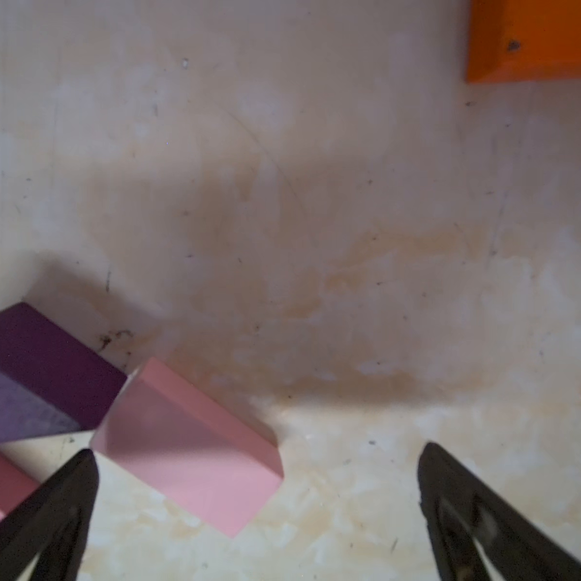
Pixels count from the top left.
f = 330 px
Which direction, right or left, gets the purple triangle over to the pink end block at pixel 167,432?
right

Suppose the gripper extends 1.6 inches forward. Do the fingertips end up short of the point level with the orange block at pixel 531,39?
yes

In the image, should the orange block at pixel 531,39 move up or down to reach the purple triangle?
down

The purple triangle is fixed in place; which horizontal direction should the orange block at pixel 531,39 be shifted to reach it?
left

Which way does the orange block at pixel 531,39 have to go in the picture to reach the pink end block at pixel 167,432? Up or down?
down

